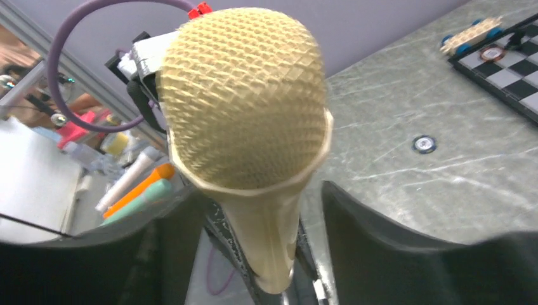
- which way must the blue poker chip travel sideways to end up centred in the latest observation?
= left
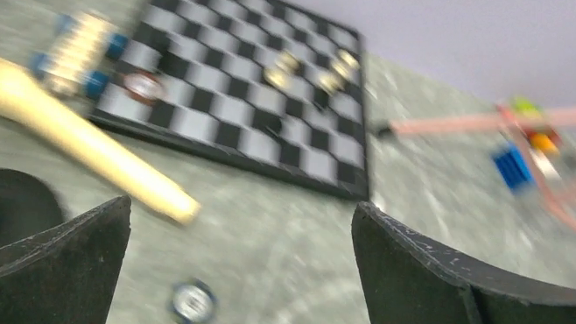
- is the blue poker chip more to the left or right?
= left
